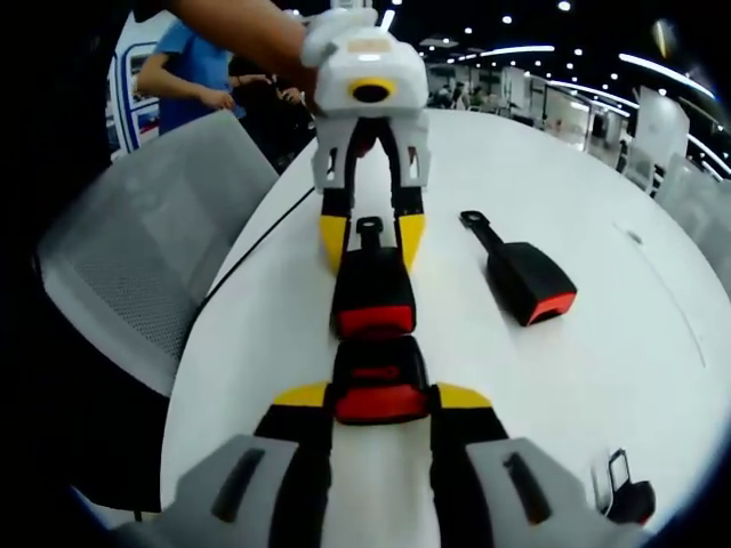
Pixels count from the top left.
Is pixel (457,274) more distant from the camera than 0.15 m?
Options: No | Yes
Yes

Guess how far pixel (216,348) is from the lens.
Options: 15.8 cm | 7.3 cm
15.8 cm

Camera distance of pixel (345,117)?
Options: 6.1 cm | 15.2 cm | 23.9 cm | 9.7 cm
15.2 cm

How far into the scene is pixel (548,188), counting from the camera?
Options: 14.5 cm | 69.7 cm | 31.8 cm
31.8 cm

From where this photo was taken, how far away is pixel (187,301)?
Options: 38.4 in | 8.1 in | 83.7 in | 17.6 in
8.1 in

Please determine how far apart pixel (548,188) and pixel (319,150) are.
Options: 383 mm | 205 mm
383 mm

